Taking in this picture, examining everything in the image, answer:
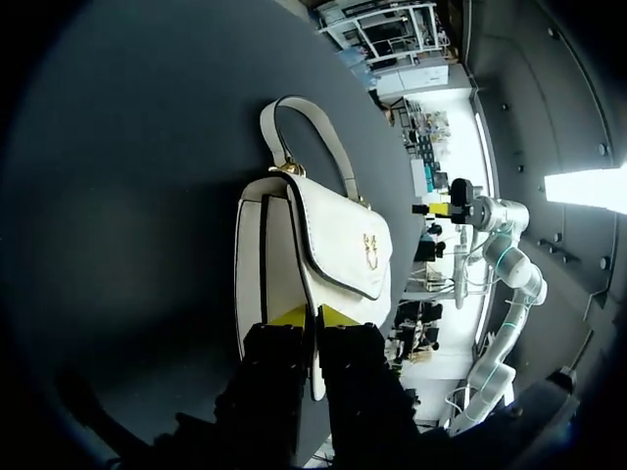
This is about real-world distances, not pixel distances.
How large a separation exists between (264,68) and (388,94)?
533.2cm

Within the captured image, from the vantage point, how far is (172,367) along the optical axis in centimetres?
8.3

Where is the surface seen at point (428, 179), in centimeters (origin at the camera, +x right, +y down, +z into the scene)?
(135.3, -63.0, 211.4)

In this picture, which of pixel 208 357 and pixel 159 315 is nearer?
pixel 159 315

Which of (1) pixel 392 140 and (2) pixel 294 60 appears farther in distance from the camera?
(1) pixel 392 140

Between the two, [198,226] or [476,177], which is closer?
[198,226]

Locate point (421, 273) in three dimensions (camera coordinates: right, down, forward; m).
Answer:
(2.675, 0.996, 4.564)

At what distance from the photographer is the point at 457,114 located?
3933mm

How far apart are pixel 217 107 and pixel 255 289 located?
0.133 m

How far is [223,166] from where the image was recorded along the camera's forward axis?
0.422ft

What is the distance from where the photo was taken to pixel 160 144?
3.45 inches

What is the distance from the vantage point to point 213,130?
0.119m

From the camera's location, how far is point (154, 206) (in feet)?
0.289

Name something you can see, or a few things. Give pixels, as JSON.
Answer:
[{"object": "small gold clasp", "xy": [371, 246]}]

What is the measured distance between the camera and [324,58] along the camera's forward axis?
0.923 ft

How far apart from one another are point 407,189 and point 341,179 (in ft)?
2.847

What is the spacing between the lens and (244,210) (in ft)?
0.413

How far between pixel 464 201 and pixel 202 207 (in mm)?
519
